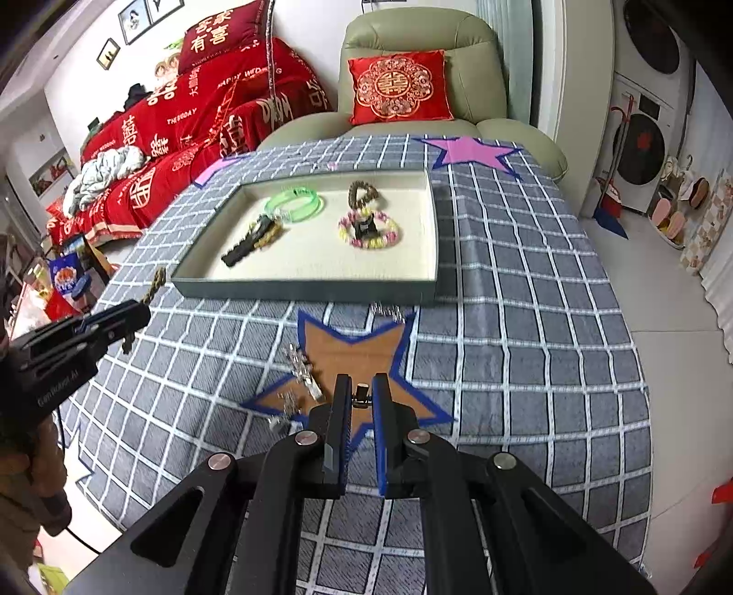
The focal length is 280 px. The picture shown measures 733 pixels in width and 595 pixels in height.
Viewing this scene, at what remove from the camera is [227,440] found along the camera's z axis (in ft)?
0.64

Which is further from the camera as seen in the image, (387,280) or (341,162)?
(341,162)

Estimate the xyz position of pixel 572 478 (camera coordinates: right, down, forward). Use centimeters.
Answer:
(16.0, 12.4, 13.7)

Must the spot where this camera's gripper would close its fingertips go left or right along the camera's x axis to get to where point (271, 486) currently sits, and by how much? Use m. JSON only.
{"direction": "left", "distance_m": 0.021}

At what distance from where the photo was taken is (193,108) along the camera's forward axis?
3.994 ft

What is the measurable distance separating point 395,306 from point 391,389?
0.254 ft

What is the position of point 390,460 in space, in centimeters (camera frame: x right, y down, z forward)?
(0.8, 3.9, 6.7)

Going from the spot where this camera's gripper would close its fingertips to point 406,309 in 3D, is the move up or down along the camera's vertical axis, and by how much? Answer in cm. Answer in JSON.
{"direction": "up", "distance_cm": 3.9}

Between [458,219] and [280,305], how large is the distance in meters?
0.23

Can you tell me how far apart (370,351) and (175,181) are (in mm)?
1409

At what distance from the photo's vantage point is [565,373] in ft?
0.62

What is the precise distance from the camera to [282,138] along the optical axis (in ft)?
2.56

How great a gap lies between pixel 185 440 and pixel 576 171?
1.56m

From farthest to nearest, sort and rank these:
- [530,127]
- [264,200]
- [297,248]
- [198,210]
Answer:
1. [530,127]
2. [198,210]
3. [264,200]
4. [297,248]

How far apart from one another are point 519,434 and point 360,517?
0.13 m

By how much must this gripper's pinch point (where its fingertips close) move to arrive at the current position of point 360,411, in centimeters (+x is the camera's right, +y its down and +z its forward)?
(0.0, 3.6, 7.1)

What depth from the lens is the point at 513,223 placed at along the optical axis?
30.5 centimetres

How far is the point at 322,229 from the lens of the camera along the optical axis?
0.33 meters

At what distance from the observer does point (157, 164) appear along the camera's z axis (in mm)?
1198

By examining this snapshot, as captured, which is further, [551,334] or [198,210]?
[198,210]

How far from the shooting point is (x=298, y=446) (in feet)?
0.23

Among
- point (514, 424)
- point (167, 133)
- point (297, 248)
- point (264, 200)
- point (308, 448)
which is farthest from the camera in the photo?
point (167, 133)

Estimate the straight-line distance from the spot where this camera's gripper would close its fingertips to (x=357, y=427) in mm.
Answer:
79

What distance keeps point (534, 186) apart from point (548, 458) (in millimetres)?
401

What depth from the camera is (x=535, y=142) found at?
58.3 centimetres

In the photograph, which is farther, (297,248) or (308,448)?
(297,248)

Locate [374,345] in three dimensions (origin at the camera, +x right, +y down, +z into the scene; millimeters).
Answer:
(12, 27, 231)
